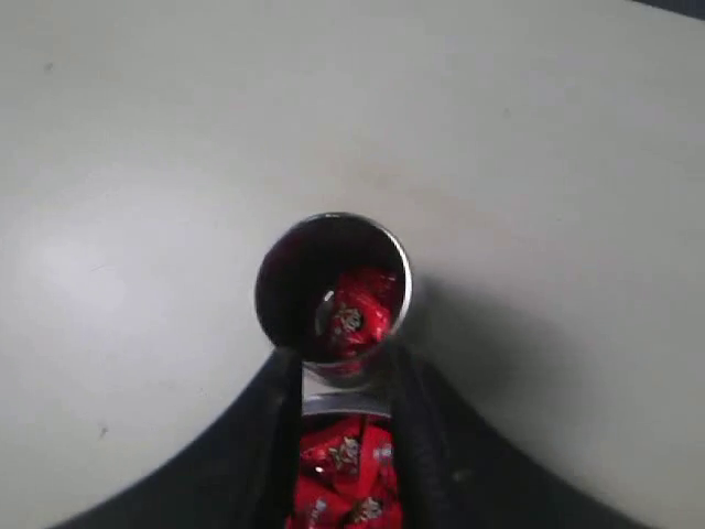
the small steel cup located at (328,245) left-right offset	0.8 centimeters to the left.
fingertips to the small steel cup located at (328,245) along approach axis	13.0 centimeters.
